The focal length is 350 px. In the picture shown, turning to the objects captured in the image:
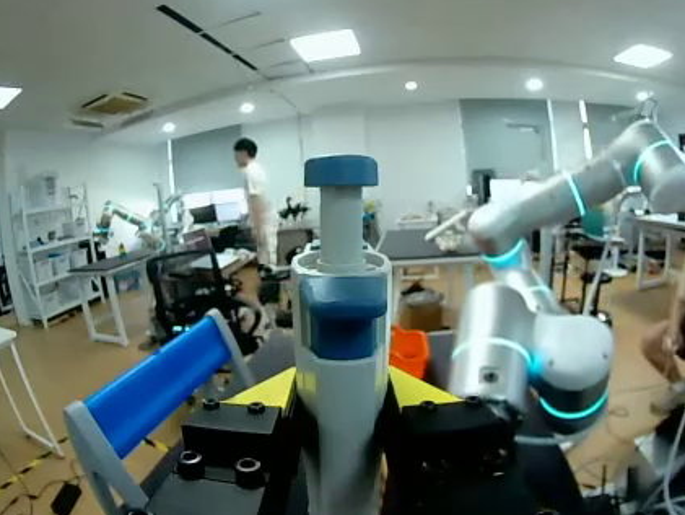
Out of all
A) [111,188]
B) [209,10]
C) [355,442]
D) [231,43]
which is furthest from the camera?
[111,188]

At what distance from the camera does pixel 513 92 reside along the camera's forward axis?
174.49 inches

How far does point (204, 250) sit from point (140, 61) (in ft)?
6.980

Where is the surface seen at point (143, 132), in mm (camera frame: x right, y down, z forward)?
(-3276, -2019, 4752)

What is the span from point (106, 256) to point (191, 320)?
376.2 centimetres

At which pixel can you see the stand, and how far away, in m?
[152, 396], 0.321 m

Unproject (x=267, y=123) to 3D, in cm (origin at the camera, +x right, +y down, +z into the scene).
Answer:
(-128.0, -229.0, 550.7)

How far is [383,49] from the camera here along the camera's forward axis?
3.199 meters

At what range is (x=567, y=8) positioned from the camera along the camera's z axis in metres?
1.876

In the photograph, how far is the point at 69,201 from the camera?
12.243 feet

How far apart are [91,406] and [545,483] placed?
1.941ft

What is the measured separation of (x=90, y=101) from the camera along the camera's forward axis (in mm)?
2951

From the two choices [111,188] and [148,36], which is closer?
[148,36]

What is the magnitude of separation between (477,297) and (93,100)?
437.4 centimetres

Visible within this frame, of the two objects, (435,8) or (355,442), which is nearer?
(355,442)

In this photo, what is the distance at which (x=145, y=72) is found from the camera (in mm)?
2700

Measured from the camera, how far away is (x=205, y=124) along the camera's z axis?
16.748 feet

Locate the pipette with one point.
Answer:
(339,356)

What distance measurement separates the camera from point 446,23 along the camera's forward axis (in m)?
2.531
